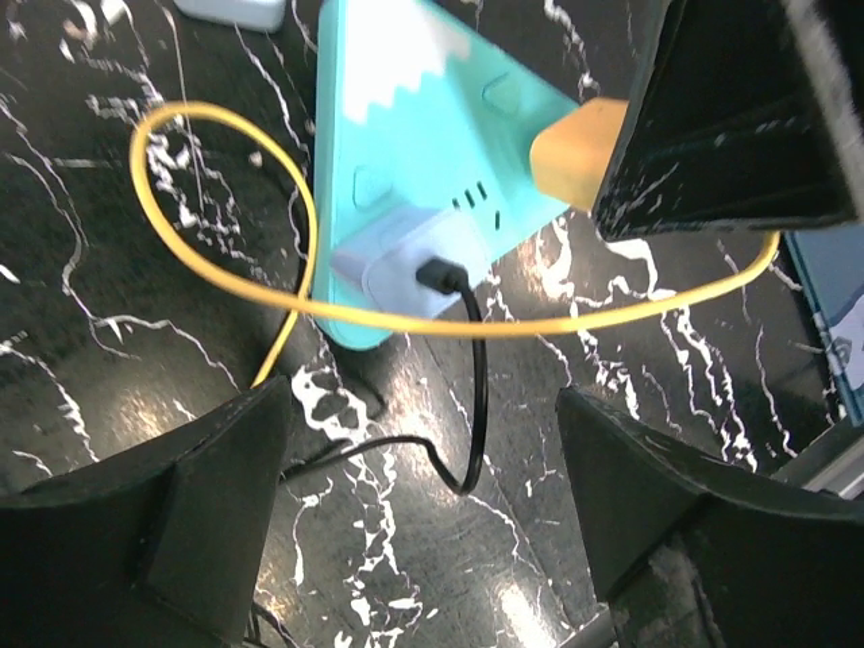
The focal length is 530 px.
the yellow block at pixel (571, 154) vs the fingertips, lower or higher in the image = Higher.
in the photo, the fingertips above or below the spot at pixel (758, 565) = Above.
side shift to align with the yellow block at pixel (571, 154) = 4.9cm right.
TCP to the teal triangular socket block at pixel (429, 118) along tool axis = 10.5cm.
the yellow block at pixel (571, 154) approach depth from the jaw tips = 8.2cm.
